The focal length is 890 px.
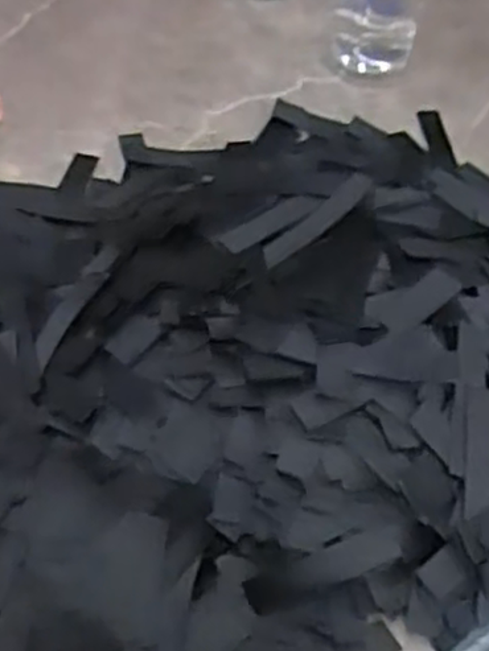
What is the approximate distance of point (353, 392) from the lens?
1.233 ft

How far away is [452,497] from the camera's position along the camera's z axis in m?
0.373

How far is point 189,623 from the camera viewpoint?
14.86 inches

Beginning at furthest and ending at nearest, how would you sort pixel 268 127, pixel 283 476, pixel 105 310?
pixel 268 127
pixel 105 310
pixel 283 476

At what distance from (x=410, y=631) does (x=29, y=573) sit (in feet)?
0.552

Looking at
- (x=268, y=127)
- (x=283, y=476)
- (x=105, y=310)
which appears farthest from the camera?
(x=268, y=127)

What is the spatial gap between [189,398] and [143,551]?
0.070 m

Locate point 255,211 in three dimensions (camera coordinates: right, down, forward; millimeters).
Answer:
(5, -56, 443)

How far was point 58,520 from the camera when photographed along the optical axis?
1.283 feet

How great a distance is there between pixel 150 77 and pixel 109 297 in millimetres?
206

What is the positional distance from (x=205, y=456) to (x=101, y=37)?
0.339 metres

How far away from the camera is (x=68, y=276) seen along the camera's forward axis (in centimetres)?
46.0

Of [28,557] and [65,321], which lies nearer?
[28,557]

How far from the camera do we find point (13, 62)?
0.576m

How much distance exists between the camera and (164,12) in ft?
2.022

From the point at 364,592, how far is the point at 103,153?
0.985 ft

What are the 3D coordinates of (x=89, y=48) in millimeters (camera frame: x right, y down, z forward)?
(-104, -184, 591)

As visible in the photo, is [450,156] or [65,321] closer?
[65,321]

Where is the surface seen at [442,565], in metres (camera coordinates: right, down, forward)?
(0.084, 0.103, 0.379)

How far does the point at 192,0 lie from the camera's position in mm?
626

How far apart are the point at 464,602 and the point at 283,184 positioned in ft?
0.723

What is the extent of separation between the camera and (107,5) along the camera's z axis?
2.035ft

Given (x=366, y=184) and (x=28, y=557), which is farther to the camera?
(x=366, y=184)
